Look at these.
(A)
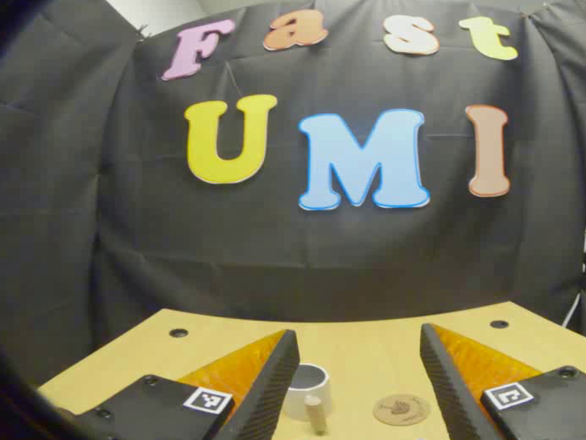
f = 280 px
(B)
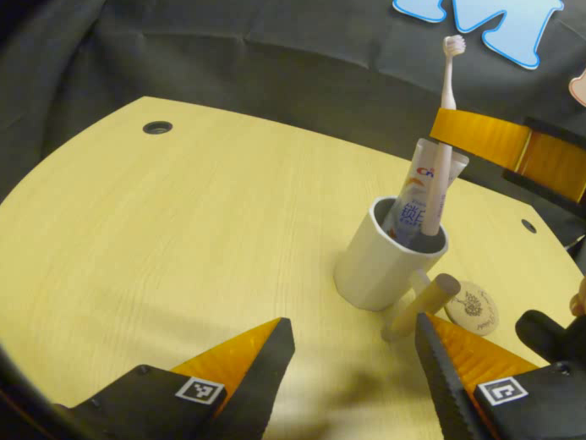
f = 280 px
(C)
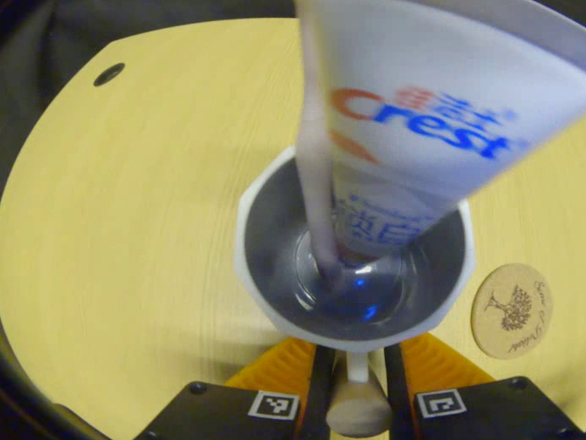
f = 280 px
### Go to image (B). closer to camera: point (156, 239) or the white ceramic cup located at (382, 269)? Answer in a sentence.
The white ceramic cup located at (382, 269) is closer.

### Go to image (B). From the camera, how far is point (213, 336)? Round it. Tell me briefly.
Roughly 21 centimetres.

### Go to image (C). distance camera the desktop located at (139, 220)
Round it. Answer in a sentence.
I'd estimate 22 centimetres.

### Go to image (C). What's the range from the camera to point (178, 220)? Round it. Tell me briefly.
Close to 21 centimetres.

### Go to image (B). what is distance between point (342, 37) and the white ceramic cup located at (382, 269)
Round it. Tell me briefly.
Somewhere around 43 centimetres.

